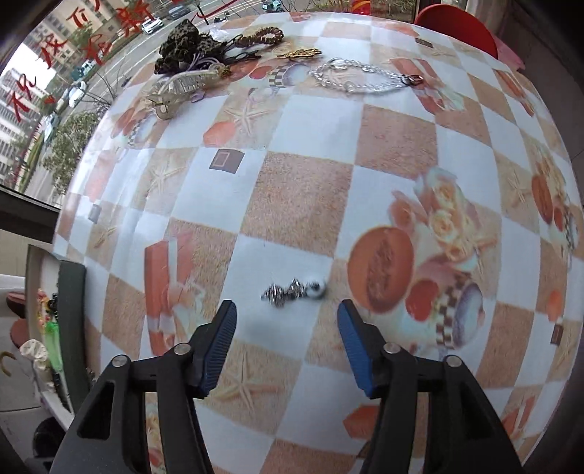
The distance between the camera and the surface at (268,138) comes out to 0.158 m.
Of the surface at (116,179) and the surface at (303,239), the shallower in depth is the surface at (303,239).
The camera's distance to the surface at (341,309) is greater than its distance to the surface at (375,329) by 0.027 m.
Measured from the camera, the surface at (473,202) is 0.119 m away.
